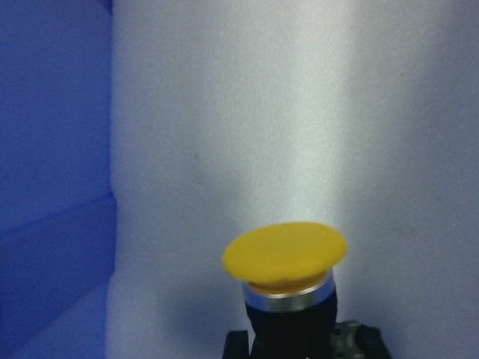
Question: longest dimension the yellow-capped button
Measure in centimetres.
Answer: 4.3 cm

